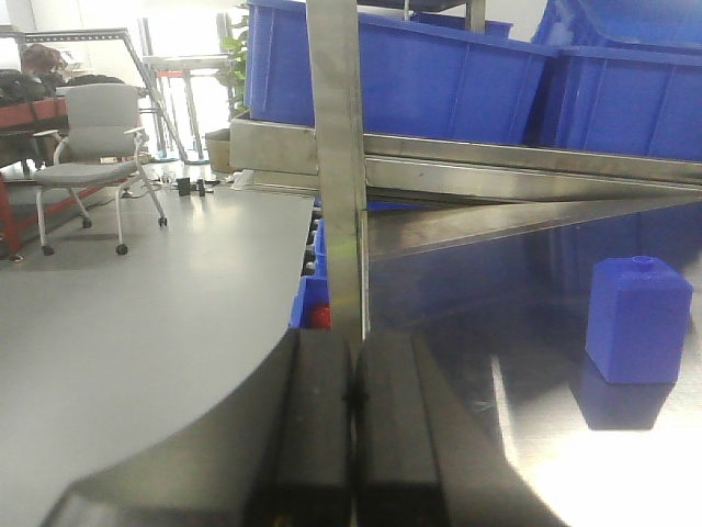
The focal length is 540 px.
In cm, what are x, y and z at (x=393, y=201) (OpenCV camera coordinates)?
(8.0, -5.2, 76.8)

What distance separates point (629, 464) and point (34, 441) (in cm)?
152.4

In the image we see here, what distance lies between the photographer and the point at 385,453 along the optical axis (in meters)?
0.075

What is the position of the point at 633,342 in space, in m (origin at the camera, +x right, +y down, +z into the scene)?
(0.184, 0.064, 0.339)

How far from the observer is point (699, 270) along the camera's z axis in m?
0.515

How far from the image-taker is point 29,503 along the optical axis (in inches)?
47.98

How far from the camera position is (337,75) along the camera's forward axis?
684mm

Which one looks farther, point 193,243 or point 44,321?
point 193,243

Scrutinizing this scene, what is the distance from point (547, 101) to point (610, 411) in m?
0.642

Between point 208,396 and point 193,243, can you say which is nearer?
point 208,396

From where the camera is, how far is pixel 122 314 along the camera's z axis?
6.870 feet

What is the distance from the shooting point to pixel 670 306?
12.96 inches

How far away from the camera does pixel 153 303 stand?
2163mm

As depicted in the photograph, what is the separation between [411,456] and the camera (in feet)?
0.242

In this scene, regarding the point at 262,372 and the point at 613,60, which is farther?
the point at 613,60

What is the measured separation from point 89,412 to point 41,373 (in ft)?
1.089

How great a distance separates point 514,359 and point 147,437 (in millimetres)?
1266
